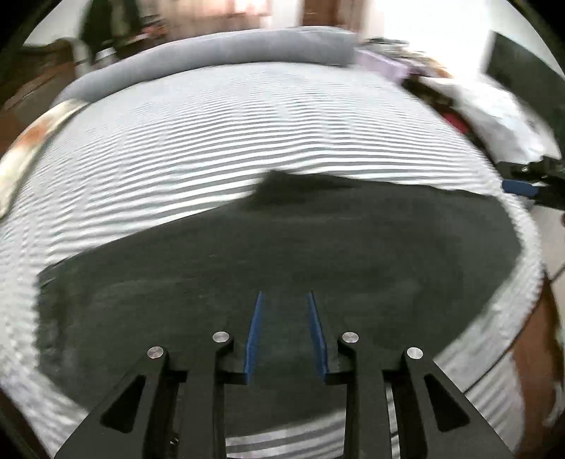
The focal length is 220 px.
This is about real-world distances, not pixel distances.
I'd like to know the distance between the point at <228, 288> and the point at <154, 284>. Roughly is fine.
around 70 millimeters
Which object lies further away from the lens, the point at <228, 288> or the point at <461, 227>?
the point at <461, 227>
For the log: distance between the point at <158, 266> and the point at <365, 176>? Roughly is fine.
around 289 millimeters
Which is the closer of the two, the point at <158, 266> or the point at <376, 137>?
the point at <158, 266>
